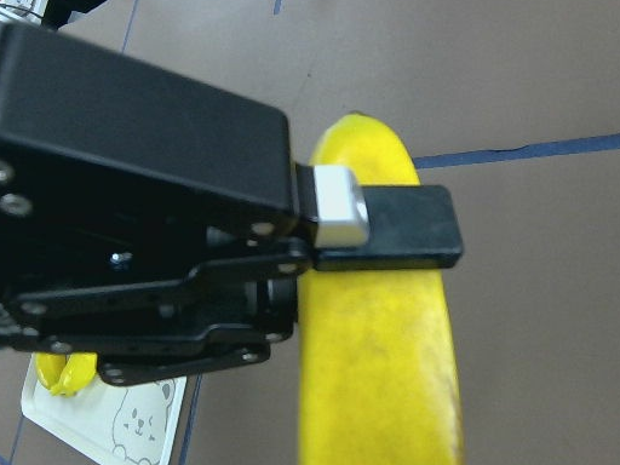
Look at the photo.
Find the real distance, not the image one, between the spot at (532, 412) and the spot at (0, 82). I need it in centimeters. about 33 centimeters
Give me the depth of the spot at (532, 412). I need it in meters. about 0.34 meters
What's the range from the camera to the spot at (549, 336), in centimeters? about 34 centimeters
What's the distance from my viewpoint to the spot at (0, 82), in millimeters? about 94 millimeters
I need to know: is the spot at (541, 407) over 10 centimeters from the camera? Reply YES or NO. YES
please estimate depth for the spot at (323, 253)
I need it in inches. about 5 inches
